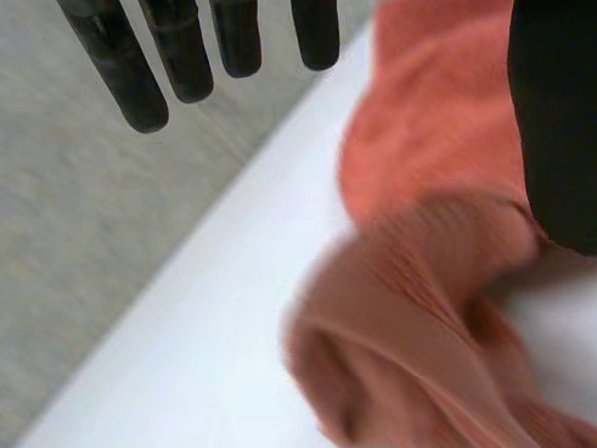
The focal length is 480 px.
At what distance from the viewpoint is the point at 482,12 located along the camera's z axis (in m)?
0.461

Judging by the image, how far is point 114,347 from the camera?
632 mm

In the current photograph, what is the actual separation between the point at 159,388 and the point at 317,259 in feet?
0.651

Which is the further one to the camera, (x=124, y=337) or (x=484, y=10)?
(x=124, y=337)

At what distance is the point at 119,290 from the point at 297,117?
36.3 centimetres

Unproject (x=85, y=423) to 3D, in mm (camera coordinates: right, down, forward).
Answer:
(-232, 217, 535)

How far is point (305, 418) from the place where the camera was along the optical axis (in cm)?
29.5

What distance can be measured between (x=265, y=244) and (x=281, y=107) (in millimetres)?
338

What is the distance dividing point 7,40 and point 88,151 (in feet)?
0.528

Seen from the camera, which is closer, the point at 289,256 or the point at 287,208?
the point at 289,256

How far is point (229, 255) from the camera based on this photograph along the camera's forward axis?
55.0 centimetres

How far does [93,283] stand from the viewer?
67.7 centimetres

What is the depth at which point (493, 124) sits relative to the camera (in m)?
0.340

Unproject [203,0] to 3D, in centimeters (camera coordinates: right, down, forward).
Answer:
(-13.7, -32.4, 68.3)

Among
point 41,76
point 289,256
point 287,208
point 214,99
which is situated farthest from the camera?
point 214,99

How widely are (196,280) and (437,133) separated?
33.6 centimetres

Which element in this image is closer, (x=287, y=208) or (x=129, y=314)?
(x=287, y=208)

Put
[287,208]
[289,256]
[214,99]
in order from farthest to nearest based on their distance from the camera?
[214,99] → [287,208] → [289,256]

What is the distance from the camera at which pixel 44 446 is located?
58.6 cm

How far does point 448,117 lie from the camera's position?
0.387 meters

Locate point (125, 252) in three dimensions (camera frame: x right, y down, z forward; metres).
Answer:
(-0.245, 0.040, 0.691)

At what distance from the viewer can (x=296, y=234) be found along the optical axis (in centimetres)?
45.9

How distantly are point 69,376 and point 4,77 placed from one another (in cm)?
40.7
